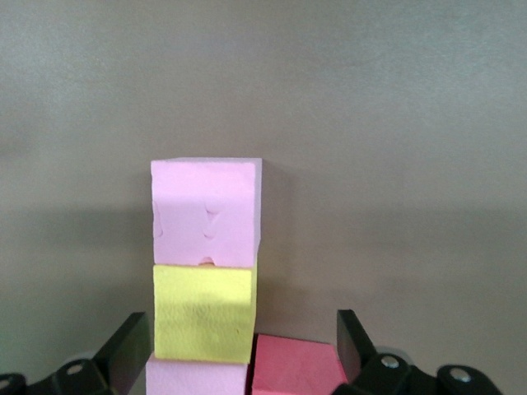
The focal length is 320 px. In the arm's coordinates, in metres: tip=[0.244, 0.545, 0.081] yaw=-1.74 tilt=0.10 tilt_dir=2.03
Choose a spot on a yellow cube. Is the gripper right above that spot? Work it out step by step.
Yellow cube: pixel (206, 304)
Where the gripper would land: (249, 293)
Gap right in the image ≈ -0.026 m
Gap up in the image ≈ -0.008 m
Image right, in the arm's axes = (cos(yaw), sin(yaw)) = (cos(-1.74), sin(-1.74)) = (-0.168, -0.986)
Image up, in the arm's axes = (-sin(yaw), cos(yaw)) = (0.986, -0.168)
Move = gap right · image right + gap up · image up = -0.026 · (-0.168, -0.986) + (-0.008) · (0.986, -0.168) = (-0.004, 0.027) m
Goal = tip + move = (0.244, 0.545) + (-0.004, 0.027) = (0.240, 0.572) m
Length of the move = √((-0.004)² + 0.027²) = 0.027 m
Lined up (within 0.02 m)? 0.027 ≥ 0.02, so no
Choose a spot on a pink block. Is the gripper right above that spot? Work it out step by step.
Pink block: pixel (291, 366)
Where the gripper would land: (249, 293)
Gap right in the image ≈ 0.024 m
Gap up in the image ≈ -0.066 m
Image right, in the arm's axes = (cos(yaw), sin(yaw)) = (cos(-1.74), sin(-1.74)) = (-0.168, -0.986)
Image up, in the arm's axes = (-sin(yaw), cos(yaw)) = (0.986, -0.168)
Move = gap right · image right + gap up · image up = 0.024 · (-0.168, -0.986) + (-0.066) · (0.986, -0.168) = (-0.069, -0.013) m
Goal = tip + move = (0.244, 0.545) + (-0.069, -0.013) = (0.175, 0.532) m
Length of the move = √((-0.069)² + (-0.013)²) = 0.070 m
Lined up (within 0.02 m)? 0.070 ≥ 0.02, so no
